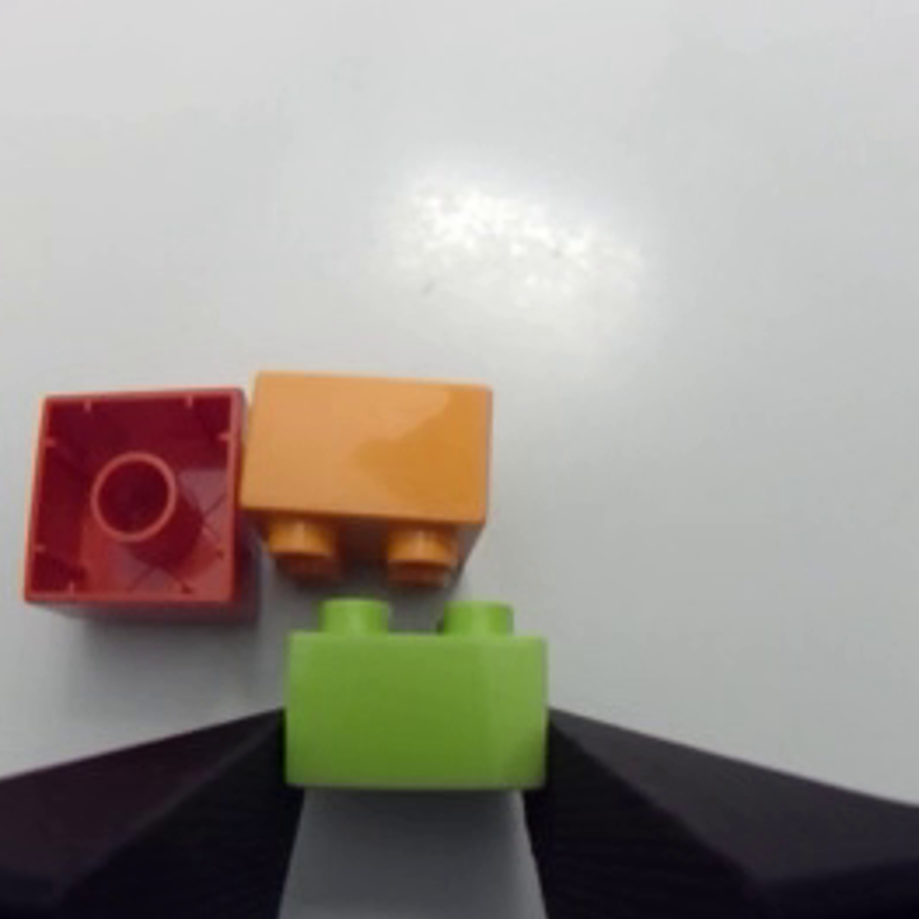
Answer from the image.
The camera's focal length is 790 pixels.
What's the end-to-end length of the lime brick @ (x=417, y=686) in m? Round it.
About 0.03 m

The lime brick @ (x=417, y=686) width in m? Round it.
About 0.02 m

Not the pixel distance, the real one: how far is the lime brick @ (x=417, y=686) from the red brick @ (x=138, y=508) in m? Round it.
About 0.05 m

